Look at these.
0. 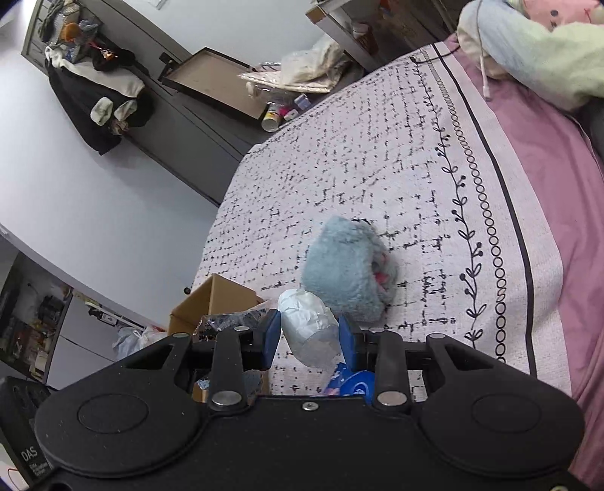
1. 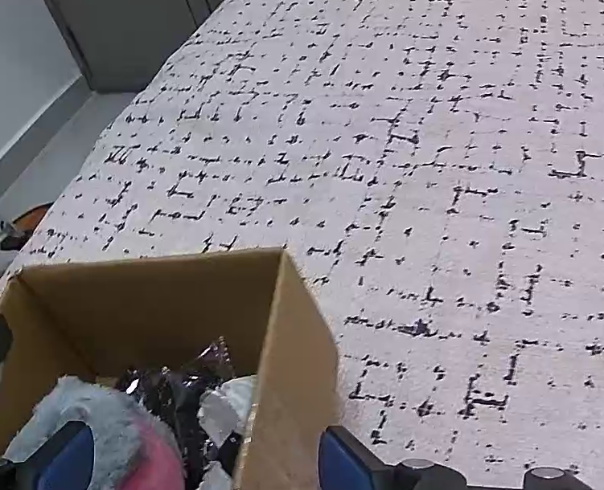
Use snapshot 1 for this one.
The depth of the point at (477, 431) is 26.0cm.
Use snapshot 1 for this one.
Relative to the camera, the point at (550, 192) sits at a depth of 34.7cm.
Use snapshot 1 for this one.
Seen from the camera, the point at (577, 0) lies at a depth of 50.6cm.
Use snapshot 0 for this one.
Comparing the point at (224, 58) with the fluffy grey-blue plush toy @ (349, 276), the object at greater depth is the point at (224, 58).
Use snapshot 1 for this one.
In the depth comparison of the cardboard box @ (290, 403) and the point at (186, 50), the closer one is the cardboard box @ (290, 403).
